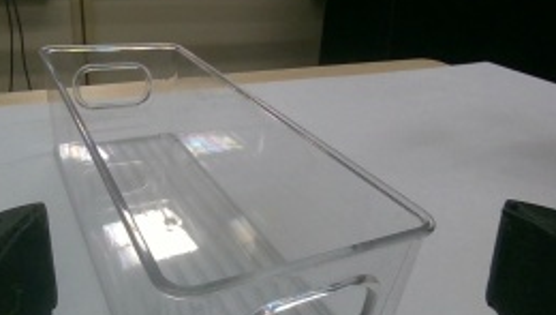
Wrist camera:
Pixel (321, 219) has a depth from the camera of 218 millimeters.
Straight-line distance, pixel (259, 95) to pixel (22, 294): 431 millimeters.
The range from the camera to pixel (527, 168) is 411 millimeters.
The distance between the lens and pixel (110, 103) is 343 millimeters.
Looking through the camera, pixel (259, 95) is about 493 millimeters away.
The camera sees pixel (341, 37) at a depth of 1607 millimeters.
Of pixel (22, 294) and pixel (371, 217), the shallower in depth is pixel (22, 294).
